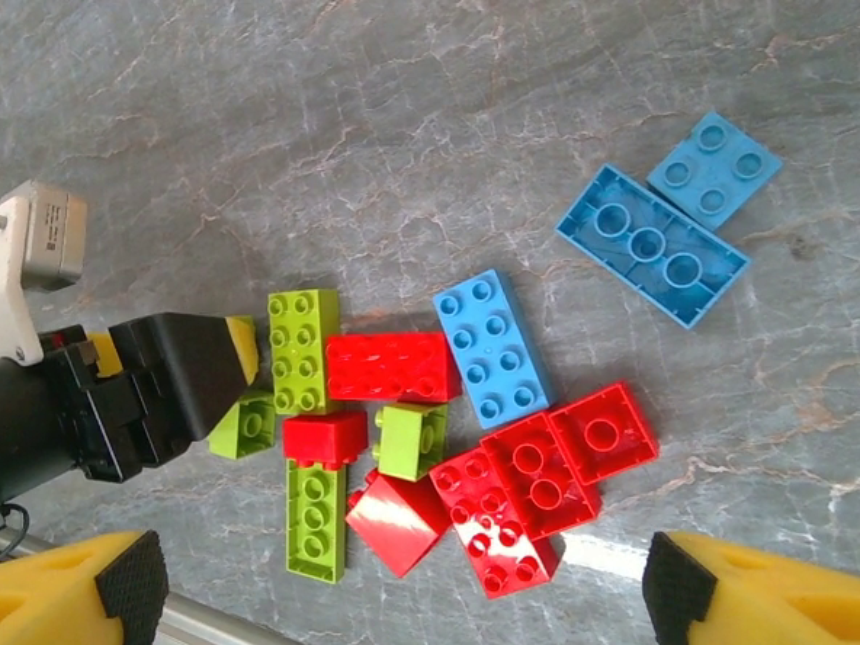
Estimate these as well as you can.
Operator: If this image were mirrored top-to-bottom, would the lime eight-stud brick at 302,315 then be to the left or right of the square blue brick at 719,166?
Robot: left
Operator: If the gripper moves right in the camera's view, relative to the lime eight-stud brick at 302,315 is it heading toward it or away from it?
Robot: away from it
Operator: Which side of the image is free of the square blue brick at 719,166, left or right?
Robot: left
